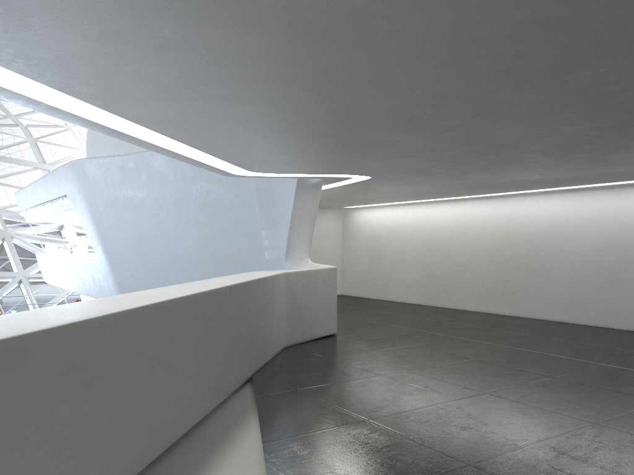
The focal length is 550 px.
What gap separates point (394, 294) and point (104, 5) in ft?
63.3

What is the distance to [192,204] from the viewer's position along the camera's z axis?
19.4 meters

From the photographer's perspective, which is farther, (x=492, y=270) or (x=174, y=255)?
(x=174, y=255)

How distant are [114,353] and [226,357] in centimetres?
326

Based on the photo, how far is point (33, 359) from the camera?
3.99 meters

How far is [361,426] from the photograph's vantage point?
6912 mm

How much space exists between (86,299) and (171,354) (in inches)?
1174

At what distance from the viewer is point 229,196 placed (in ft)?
60.8

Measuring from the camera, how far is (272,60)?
180 inches

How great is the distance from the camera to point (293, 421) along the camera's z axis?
7.10 metres

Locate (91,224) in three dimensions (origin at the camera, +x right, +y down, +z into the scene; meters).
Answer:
(-9.17, -0.52, 22.38)

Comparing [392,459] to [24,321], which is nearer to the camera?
[24,321]

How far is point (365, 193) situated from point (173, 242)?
7.38 metres

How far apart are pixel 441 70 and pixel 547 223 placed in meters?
12.9

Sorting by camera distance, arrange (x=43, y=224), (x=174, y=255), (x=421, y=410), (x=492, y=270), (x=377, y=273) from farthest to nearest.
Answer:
(x=43, y=224)
(x=377, y=273)
(x=174, y=255)
(x=492, y=270)
(x=421, y=410)

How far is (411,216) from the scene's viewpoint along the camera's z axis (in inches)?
832

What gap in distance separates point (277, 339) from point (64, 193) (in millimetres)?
17755

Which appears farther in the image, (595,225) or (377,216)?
(377,216)

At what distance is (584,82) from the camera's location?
5.56m

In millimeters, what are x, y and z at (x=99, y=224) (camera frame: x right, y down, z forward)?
(-8647, -506, 21879)

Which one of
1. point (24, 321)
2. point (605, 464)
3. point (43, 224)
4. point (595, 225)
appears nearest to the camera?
point (24, 321)

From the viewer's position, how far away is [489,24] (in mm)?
3963

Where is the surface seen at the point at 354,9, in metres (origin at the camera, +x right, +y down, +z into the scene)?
(0.25, -1.51, 3.64)
